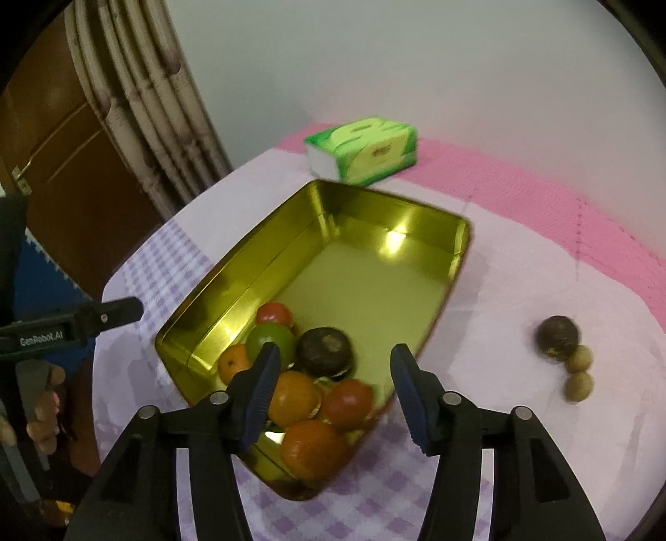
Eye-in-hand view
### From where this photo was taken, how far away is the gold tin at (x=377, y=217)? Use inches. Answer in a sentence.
The scene depth at the gold tin at (x=377, y=217) is 10.1 in.

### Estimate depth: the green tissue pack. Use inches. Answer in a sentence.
Measured from the camera, the green tissue pack is 11.1 in away.

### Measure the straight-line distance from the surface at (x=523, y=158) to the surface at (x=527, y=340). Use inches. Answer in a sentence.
A string stretched from the surface at (x=523, y=158) to the surface at (x=527, y=340) would measure 11.7 in.

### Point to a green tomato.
(x=269, y=331)

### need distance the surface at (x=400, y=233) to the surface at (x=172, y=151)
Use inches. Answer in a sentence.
Measured point to point, the surface at (x=400, y=233) and the surface at (x=172, y=151) are 41.8 in apart.

